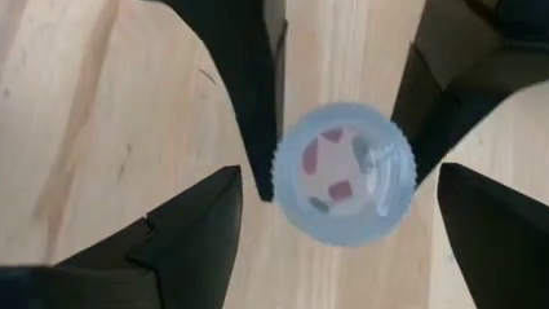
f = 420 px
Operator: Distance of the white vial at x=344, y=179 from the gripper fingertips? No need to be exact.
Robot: ~20 mm
